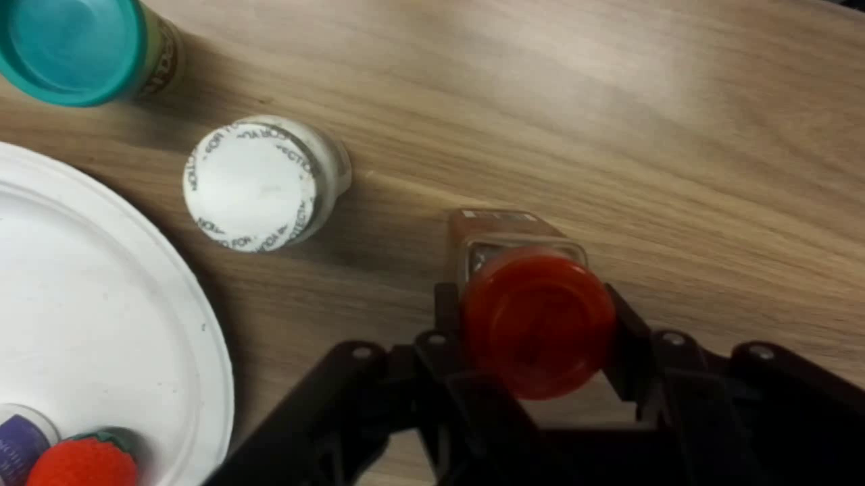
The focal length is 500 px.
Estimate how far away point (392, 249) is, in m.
0.24
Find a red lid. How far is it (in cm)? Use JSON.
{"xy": [538, 311], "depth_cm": 13.9}
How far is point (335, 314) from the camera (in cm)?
24.6
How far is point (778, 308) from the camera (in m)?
0.26
